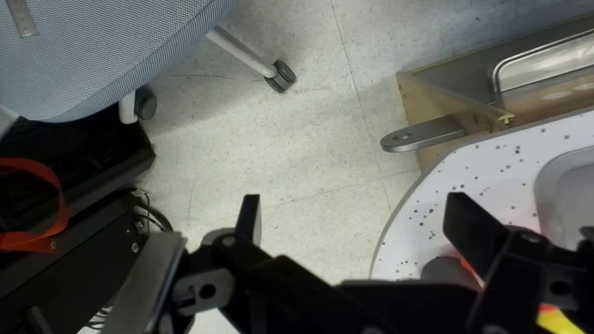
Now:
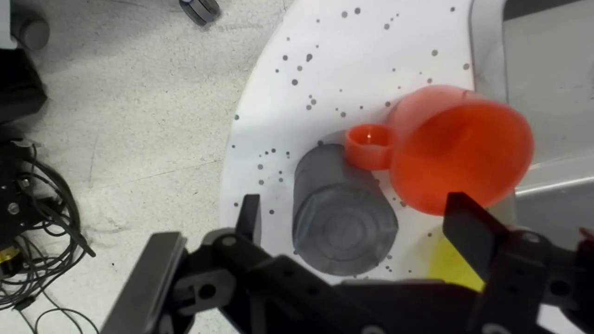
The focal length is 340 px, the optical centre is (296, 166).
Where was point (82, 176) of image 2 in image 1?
[182, 216]
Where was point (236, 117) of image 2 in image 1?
[383, 242]
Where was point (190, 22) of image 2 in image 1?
[271, 88]
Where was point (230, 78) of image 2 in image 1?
[305, 131]
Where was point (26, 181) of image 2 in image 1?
[140, 223]
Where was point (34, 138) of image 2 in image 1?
[144, 187]
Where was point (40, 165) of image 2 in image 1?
[148, 208]
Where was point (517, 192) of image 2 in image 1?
hidden
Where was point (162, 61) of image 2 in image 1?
[247, 120]
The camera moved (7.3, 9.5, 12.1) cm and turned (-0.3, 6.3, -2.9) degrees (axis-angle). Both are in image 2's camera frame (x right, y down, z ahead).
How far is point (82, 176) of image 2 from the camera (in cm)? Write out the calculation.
Same point in image 1: (182, 216)
Lens distortion: small
Without the rotation = (182, 216) rotated by (0.3, -6.3, 2.9) degrees = (136, 209)
Disparity in x = 136 - 82 = 54 px
Pixels from centre = 136 - 296 = -160 px
Depth = (focal length · move right - pixels from centre · move ahead) / disparity = (340 · 7.3 - (-160) · 12.1) / 54 = (2482 - (-1936)) / 54 = 4418 / 54 = 81.8 cm
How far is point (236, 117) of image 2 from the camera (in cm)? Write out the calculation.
Same point in image 1: (383, 242)
Lens distortion: small
Without the rotation = (383, 242) rotated by (0.3, -6.3, 2.9) degrees = (340, 242)
Disparity in y = 242 - 117 = 125 px
Pixels from centre = 242 - 166 = 76 px
Depth = (focal length · move down - pixels from centre · move ahead) / disparity = (340 · 9.5 - 76 · 12.1) / 125 = (3230 - 919.6) / 125 = 2310.4 / 125 = 18.5 cm
